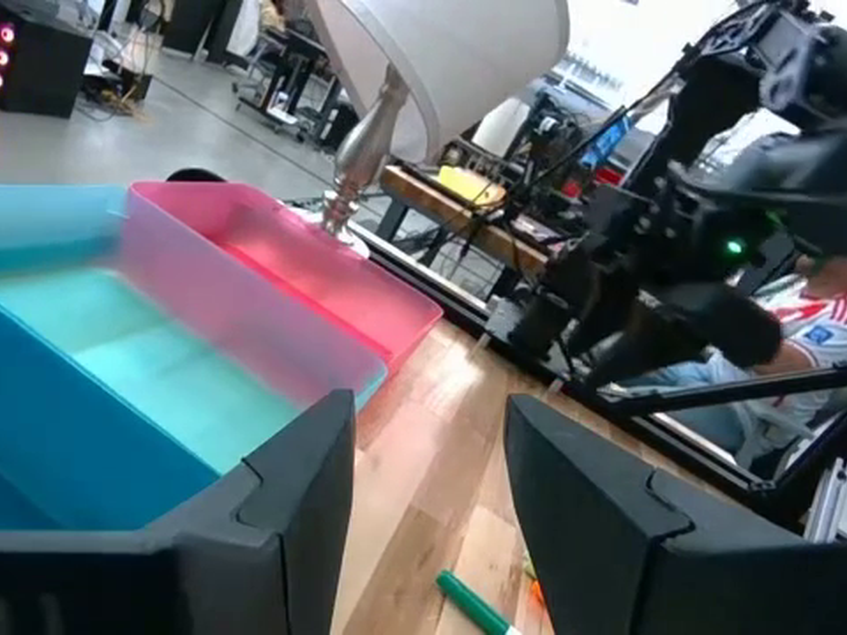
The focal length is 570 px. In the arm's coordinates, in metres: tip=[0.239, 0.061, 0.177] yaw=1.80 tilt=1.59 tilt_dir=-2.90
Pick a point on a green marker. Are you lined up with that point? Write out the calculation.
Green marker: at (477, 609)
Going straight down, the gripper lands: below the picture
Gap right in the picture ≈ 0.129 m
Gap up in the picture ≈ 0.155 m
Picture right, in the arm's axes = (cos(yaw), sin(yaw)) = (cos(1.80), sin(1.80)) = (-0.227, 0.974)
Picture up, in the arm's axes = (-sin(yaw), cos(yaw)) = (-0.974, -0.227)
Move = gap right · picture right + gap up · picture up = 0.129 · (-0.227, 0.974) + 0.155 · (-0.974, -0.227) = (-0.180, 0.090) m
New position = tip + move = (0.239, 0.061) + (-0.180, 0.090) = (0.059, 0.151) m
Distance to move = √((-0.180)² + 0.090²) = 0.201 m
Lined up (within 0.02 m)? 0.201 ≥ 0.02, so no
